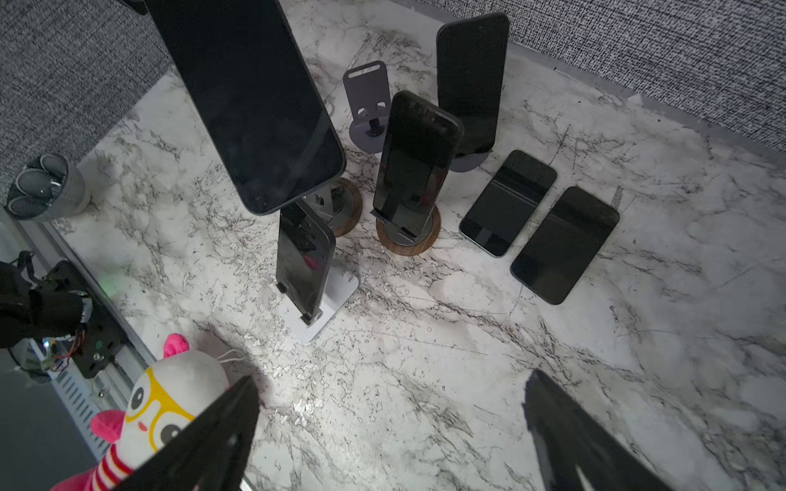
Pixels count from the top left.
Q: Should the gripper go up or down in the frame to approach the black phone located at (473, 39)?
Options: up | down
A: up
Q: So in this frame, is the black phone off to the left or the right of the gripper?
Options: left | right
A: right
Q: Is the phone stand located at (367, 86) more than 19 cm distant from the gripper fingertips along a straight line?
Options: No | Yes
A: Yes
